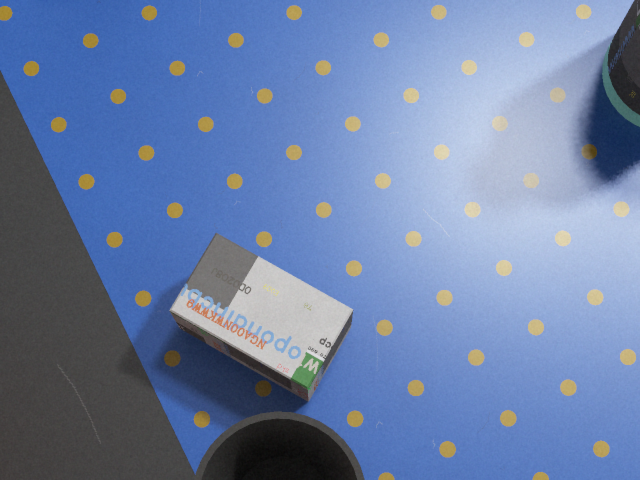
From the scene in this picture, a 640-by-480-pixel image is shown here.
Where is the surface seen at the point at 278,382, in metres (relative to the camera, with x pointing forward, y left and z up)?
(0.708, 0.019, -0.066)

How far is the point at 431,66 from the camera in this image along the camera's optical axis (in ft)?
2.469

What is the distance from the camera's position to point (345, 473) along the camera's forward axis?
657 millimetres

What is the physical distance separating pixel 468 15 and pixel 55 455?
11.56 inches

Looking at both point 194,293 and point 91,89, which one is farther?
point 91,89

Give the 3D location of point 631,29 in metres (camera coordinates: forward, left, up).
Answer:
(0.681, -0.139, 0.094)

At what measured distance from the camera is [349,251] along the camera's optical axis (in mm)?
733

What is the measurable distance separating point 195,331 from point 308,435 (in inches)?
3.03

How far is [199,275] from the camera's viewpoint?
67.5cm

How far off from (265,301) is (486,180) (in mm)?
137

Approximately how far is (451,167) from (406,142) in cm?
2.5

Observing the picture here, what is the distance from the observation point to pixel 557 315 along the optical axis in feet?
2.385

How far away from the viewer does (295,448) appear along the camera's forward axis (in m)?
0.690

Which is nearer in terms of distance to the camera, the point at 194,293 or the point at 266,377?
the point at 194,293

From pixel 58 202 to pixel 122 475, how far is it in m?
0.135

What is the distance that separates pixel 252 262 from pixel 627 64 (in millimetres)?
195

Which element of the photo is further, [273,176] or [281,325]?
[273,176]

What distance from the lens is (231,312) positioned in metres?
0.672

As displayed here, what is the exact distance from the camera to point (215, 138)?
0.745 m

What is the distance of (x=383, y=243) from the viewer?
0.734 metres

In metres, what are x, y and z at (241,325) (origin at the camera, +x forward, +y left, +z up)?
(0.670, 0.035, -0.038)
